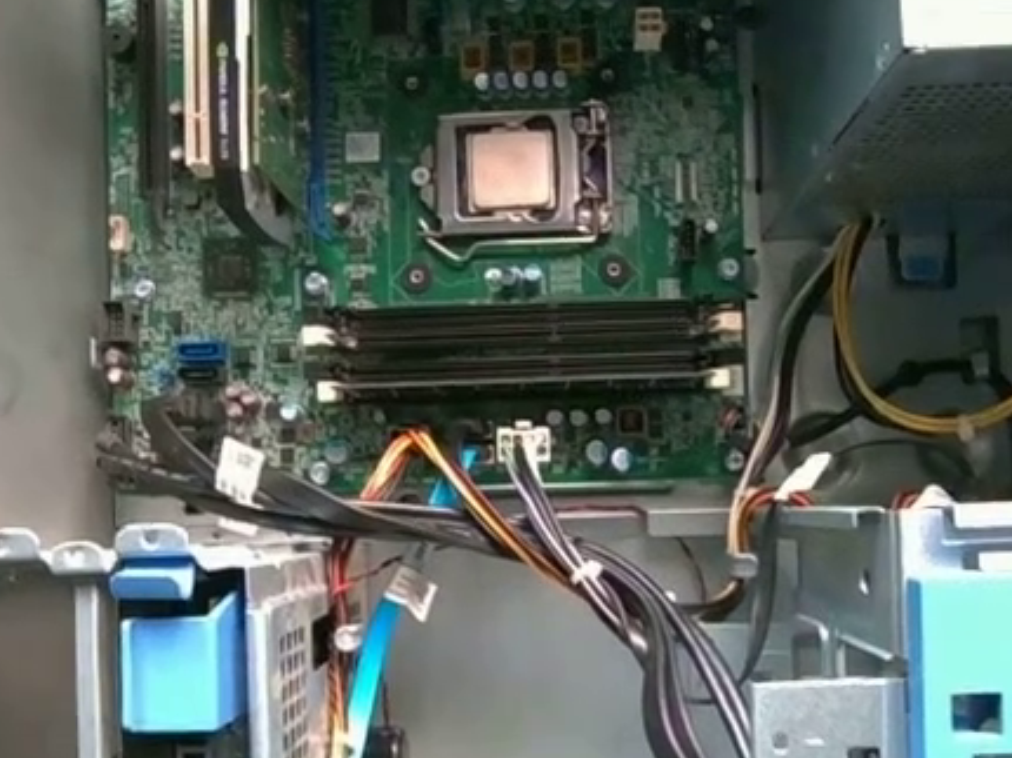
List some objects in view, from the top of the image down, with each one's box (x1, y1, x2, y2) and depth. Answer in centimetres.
silver computer processor: [419, 104, 612, 240], 35.1 cm
yellow cable: [414, 433, 567, 584], 30.2 cm
yellow cable: [727, 485, 772, 556], 33.3 cm
blue plastic drive bracket: [111, 558, 247, 734], 21.5 cm

